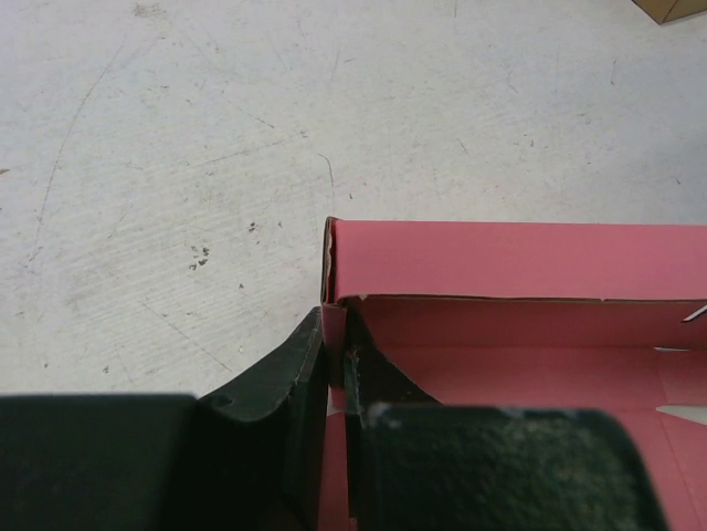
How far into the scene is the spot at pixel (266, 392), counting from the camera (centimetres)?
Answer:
7.9 cm
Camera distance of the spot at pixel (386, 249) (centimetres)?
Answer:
9.8 cm
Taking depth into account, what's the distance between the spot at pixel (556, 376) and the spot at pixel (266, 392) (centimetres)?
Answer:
12.5 cm
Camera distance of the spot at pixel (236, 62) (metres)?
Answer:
0.238 m
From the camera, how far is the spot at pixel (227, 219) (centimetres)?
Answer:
19.3 cm
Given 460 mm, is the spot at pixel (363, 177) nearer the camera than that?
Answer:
yes
